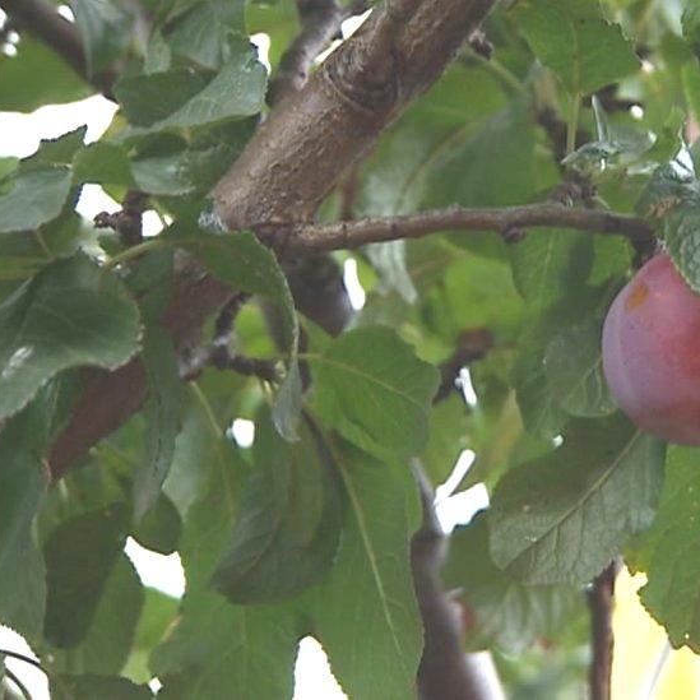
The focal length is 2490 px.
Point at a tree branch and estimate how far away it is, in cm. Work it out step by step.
Position in the image: (453, 223)
Opposite edges: (269, 235), (644, 219)
Span in the image = sqrt((644 - 269)^2 + (235 - 219)^2) = 375 px
True span ≈ 8.6 cm
Distance from the camera = focal length * true span / span in the image = 2490 * 8.6 / 375 = 57.1 cm
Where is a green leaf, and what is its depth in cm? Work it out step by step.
Position in the image: (21, 522)
Opposite edges: (18, 631), (43, 392)
Span in the image = sqrt((43 - 18)^2 + (631 - 392)^2) = 240 px
True span ≈ 5.3 cm
Distance from the camera = focal length * true span / span in the image = 2490 * 5.3 / 240 = 55.0 cm
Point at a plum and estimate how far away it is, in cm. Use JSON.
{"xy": [690, 360], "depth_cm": 55.6}
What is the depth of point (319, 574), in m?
0.614
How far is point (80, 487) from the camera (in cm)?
73.2
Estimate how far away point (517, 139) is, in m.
0.748
